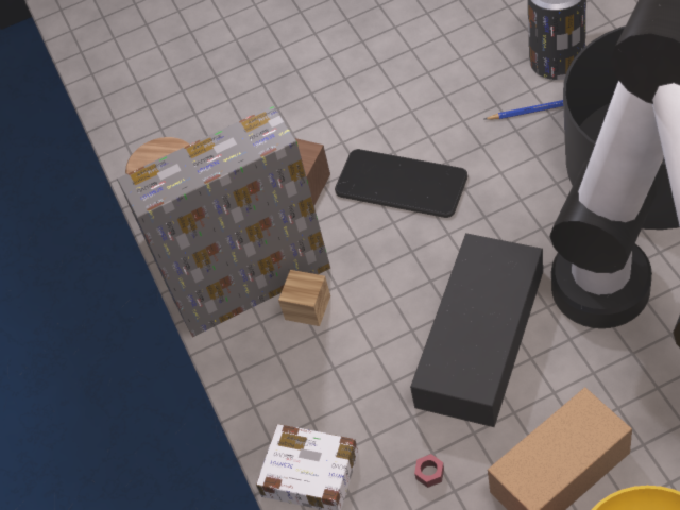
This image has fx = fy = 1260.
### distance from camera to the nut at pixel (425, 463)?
1.21 m, roughly.

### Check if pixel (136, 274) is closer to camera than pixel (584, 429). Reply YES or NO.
NO

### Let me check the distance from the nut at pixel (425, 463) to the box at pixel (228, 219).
I'd say 0.31 m.

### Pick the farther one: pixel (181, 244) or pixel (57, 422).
It's pixel (57, 422).

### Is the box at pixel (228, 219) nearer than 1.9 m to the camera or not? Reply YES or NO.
YES

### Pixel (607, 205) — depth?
I'd estimate 1.14 m.

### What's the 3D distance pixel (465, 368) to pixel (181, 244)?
Best guess: 0.30 m.

